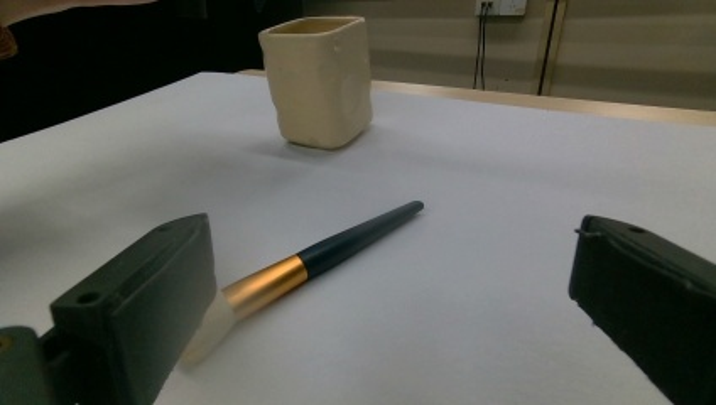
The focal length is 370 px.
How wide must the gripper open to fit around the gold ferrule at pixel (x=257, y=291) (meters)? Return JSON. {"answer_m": 0.018}
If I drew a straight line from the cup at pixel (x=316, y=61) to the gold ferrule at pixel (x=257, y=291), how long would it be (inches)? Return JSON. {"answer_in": 7.8}
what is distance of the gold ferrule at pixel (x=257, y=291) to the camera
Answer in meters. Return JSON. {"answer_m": 0.204}
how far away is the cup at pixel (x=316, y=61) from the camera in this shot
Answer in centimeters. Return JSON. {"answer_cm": 30.9}
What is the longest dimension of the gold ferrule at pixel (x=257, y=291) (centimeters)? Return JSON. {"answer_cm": 4.6}
